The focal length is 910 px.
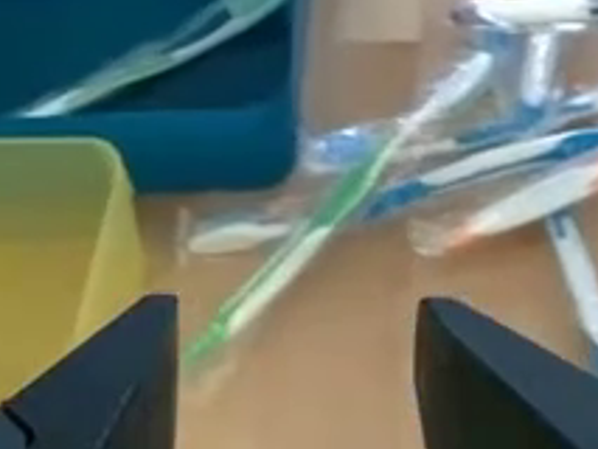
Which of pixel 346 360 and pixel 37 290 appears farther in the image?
pixel 37 290

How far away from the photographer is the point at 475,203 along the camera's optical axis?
38.9cm

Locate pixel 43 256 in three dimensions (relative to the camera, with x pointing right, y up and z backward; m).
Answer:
(-0.119, -0.015, -0.413)

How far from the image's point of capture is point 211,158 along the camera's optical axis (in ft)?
1.296

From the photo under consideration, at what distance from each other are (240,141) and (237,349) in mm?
87

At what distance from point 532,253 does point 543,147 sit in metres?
0.045

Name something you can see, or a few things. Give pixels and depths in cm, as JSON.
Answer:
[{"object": "teal bin", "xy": [40, 7], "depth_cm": 50.6}]

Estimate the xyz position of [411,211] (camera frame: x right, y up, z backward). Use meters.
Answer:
(0.046, 0.006, -0.394)

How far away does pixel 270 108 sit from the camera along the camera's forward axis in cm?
36.4

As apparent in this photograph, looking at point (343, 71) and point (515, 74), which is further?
point (343, 71)

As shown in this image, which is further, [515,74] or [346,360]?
[515,74]

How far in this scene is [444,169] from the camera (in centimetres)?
39.4

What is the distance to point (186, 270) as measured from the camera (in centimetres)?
40.1

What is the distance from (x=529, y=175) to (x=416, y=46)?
0.331 feet

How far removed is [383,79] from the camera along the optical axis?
17.48 inches

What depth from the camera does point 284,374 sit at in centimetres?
37.0

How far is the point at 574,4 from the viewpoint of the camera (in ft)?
1.370

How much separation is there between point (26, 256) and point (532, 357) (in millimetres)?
357
